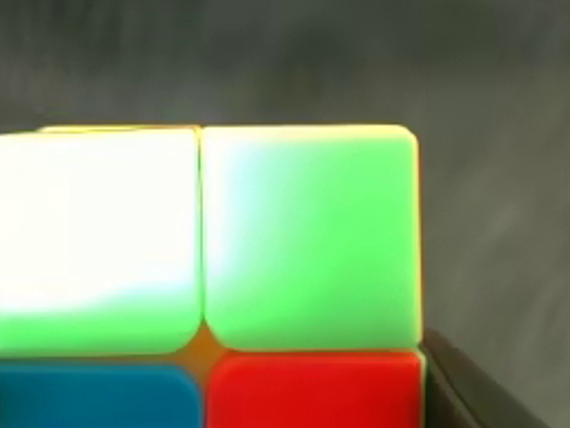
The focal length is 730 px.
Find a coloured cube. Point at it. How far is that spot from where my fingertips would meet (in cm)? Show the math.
Where the fingertips would meet: at (209, 338), depth ≈ 9.9 cm
Coloured cube: at (308, 186), depth ≈ 8.3 cm
Forward = object depth − fingertip depth = 8.3 − 9.9 = -1.6 cm
Right of the fingertips ≈ 1.1 cm
Down from the fingertips ≈ -2.2 cm
Total distance = √(forward² + right² + down²) = √((-1.6)² + 1.1² + (-2.2)²) = 2.9 cm
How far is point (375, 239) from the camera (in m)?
0.08
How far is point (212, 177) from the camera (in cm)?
8.3
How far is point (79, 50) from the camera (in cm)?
27.0
